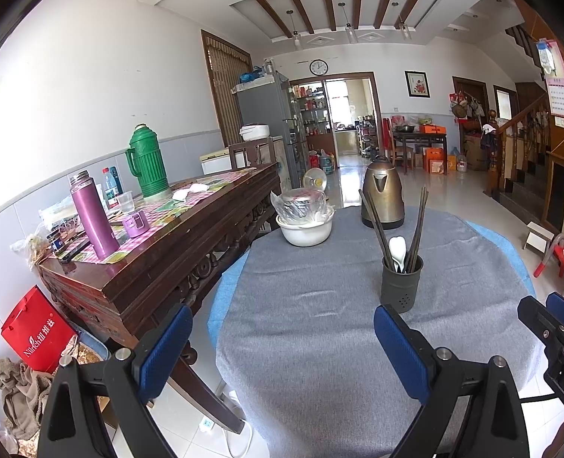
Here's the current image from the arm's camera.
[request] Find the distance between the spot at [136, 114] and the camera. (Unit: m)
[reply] 1.287
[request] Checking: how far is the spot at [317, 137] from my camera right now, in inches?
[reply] 171.6
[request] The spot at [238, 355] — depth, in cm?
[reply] 36.4
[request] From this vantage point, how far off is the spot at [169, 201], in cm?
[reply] 72.6
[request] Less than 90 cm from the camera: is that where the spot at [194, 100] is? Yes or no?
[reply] No
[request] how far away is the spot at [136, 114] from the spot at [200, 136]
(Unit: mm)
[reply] 843
